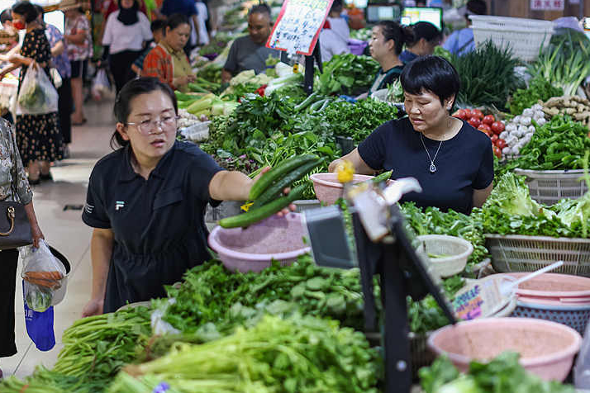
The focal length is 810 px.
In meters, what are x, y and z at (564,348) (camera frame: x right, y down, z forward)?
(0.65, 0.37, 1.93)

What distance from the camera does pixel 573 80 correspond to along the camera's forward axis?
5.57m

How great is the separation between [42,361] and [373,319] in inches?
124

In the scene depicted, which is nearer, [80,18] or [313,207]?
[313,207]

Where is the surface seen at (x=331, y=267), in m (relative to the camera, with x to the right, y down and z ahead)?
(0.10, 0.19, 2.16)

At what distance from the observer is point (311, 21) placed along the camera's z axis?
5024 millimetres

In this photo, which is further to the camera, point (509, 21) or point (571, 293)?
point (509, 21)

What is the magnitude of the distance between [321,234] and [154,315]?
1.99 feet

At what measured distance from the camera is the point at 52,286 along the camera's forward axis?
4.09 metres

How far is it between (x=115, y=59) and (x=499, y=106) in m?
7.25

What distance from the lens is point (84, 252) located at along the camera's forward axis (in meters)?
6.64

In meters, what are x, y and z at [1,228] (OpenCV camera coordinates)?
(-1.44, 0.15, 4.06)

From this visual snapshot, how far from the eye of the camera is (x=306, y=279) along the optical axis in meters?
2.32

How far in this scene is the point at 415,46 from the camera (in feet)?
21.9

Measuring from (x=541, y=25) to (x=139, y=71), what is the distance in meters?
3.68

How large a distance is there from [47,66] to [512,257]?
6613 mm

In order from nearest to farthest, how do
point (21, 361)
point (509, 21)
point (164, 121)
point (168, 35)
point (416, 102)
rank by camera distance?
point (164, 121), point (416, 102), point (21, 361), point (509, 21), point (168, 35)

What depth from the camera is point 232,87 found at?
20.9ft

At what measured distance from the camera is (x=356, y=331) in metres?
2.11

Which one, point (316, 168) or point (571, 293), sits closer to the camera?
point (571, 293)

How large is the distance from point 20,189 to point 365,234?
2889 millimetres

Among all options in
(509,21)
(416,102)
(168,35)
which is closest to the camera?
(416,102)

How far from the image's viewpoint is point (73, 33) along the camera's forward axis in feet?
36.4
